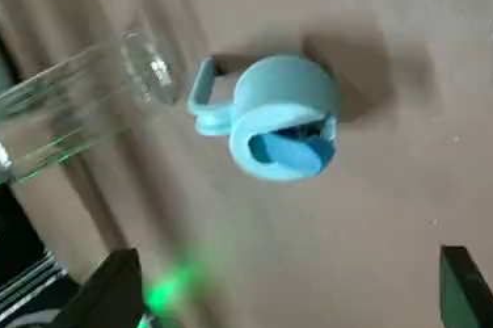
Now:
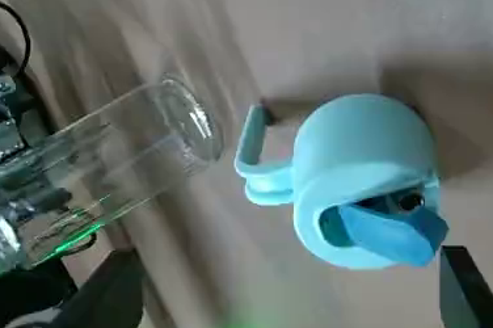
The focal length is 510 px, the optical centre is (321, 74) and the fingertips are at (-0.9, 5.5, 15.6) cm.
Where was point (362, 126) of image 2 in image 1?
[285, 77]
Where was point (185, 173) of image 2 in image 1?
[145, 114]
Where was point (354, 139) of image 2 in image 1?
[278, 86]
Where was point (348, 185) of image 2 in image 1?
[270, 119]
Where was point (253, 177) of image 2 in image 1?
[202, 114]
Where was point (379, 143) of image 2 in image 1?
[295, 90]
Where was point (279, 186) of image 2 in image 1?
[221, 121]
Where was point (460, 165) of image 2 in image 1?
[354, 111]
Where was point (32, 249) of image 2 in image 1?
[16, 169]
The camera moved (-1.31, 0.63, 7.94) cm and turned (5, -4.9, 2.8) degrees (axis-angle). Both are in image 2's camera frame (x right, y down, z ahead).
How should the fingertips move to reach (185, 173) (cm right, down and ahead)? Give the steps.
Match in image 1: (145, 114)
Lens distortion: small, but the point shifts too little to triangulate reliably
Depth by eye ~ 36.9 cm
Right of the camera = (x - centre x) * depth / focal length = (185 - 321) * 36.9 / 510 = -9.8 cm
Down from the camera = (y - centre y) * depth / focal length = (173 - 74) * 36.9 / 510 = 7.2 cm
Offset = (right, down, depth) - fingertips = (-9.8, 7.2, 36.9) - (-0.9, 5.5, 15.6) = (-8.9, 1.7, 21.3) cm
Is that point where the fingertips would close? no
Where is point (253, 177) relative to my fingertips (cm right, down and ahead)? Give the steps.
Match in image 1: (202, 114)
Lens distortion: small, but the point shifts too little to triangulate reliably
Depth by eye ~ 24.7 cm
Right of the camera = (x - centre x) * depth / focal length = (253 - 321) * 24.7 / 510 = -3.3 cm
Down from the camera = (y - centre y) * depth / focal length = (177 - 74) * 24.7 / 510 = 5.0 cm
Offset = (right, down, depth) - fingertips = (-3.3, 5.0, 24.7) - (-0.9, 5.5, 15.6) = (-2.4, -0.5, 9.1) cm
Is that point where the fingertips would close? no
